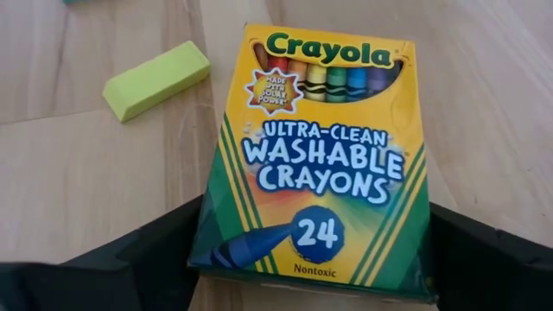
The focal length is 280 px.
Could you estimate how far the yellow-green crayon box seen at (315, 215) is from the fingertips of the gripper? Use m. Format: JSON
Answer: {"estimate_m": 0.026}
